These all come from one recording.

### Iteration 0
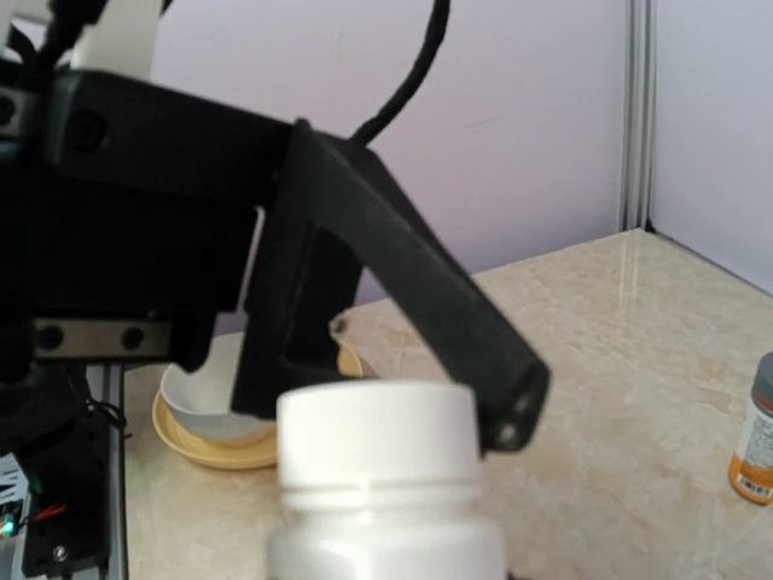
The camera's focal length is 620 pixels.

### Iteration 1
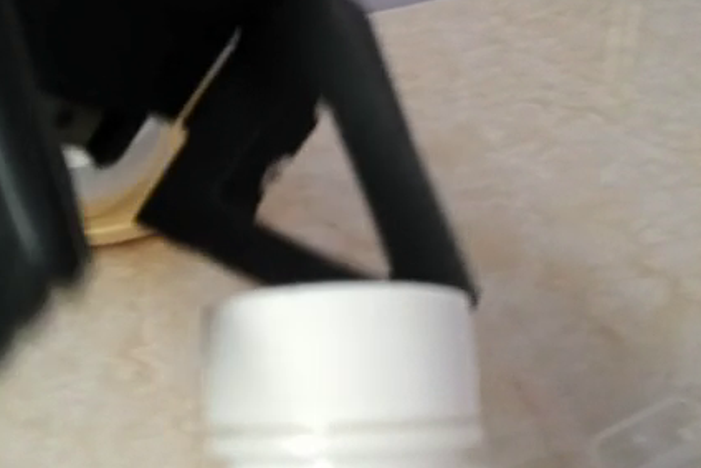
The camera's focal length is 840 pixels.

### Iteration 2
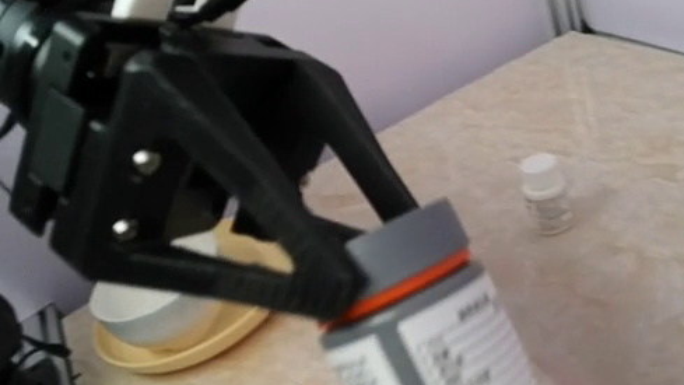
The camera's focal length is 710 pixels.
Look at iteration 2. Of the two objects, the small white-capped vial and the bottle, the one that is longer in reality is the bottle.
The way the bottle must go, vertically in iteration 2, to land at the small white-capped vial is up.
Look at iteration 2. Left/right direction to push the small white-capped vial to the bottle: left.
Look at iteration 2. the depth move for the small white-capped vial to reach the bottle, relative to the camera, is closer
